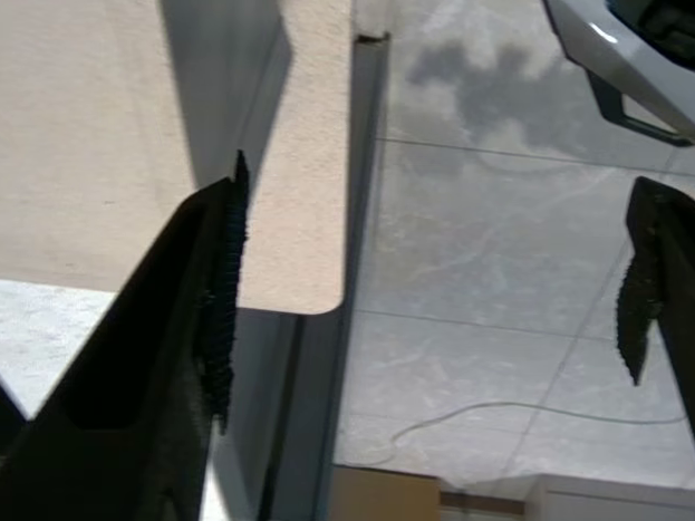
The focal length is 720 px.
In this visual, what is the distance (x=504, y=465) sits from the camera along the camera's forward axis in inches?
79.51

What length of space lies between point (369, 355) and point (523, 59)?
0.902 meters

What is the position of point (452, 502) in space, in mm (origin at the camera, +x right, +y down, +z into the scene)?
(323, 735, 2190)

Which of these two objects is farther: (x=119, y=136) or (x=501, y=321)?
(x=501, y=321)

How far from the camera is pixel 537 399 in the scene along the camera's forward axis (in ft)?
5.653

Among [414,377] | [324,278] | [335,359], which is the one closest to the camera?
[324,278]

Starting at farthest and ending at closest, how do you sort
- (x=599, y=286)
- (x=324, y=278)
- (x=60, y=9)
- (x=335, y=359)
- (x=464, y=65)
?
(x=599, y=286)
(x=464, y=65)
(x=335, y=359)
(x=324, y=278)
(x=60, y=9)

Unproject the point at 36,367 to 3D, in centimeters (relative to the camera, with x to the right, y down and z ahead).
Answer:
(-13.9, 4.8, 32.7)

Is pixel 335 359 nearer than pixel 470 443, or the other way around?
pixel 335 359

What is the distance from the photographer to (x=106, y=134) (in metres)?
0.197

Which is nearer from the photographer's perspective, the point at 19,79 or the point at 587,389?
the point at 19,79

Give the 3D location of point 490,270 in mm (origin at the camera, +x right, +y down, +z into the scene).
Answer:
(286, 19, 1410)

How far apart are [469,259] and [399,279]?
0.165 m

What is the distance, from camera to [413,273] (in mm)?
1467

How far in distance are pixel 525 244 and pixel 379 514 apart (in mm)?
1088

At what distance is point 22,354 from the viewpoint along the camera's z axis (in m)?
0.317

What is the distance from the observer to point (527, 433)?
1.851m

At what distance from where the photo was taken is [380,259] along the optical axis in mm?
1461

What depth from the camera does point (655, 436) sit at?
1.736 metres

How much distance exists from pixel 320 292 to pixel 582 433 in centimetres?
170.1

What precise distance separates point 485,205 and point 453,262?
172mm

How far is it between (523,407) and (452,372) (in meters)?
0.215

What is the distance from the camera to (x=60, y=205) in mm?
223
